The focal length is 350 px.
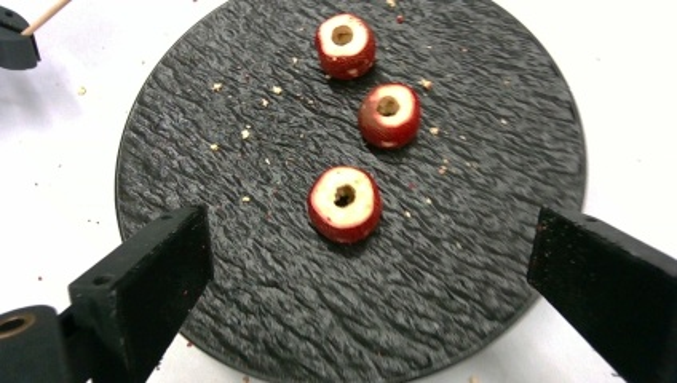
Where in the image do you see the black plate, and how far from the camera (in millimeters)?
(479, 304), 127 millimeters

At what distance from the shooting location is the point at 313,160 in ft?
0.552

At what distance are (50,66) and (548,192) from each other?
0.296 metres

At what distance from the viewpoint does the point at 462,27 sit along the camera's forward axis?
17.4 centimetres

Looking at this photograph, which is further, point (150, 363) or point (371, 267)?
point (371, 267)

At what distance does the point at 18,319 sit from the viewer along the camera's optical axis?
0.055m

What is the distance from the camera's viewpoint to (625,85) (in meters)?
0.172

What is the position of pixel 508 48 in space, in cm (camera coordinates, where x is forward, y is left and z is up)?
(16.5, -8.2, 6.8)

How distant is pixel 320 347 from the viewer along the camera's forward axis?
0.424 feet

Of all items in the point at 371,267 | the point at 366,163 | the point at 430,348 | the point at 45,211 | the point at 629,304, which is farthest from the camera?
the point at 45,211

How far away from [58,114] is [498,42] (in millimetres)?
252

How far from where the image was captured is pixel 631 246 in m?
0.065

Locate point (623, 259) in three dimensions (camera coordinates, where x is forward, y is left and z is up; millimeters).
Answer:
(64, -53, -13)

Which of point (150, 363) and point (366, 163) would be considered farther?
point (366, 163)

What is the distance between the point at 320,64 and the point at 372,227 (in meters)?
0.097

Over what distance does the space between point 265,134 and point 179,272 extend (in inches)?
4.30

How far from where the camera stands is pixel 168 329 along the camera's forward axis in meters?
0.072

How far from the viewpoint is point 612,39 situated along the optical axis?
0.599 feet
